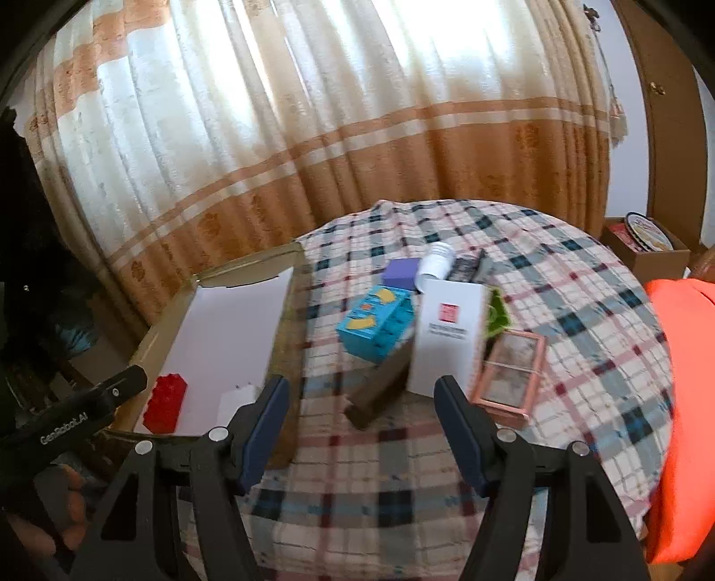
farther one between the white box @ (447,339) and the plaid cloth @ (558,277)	The plaid cloth
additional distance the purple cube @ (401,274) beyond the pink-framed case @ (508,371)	12.4 cm
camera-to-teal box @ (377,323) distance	21.7 cm
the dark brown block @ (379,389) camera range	17.6 cm
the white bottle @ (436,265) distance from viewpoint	25.7 cm
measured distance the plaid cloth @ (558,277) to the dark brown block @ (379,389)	21.0 cm
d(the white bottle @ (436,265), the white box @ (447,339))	11.4 cm
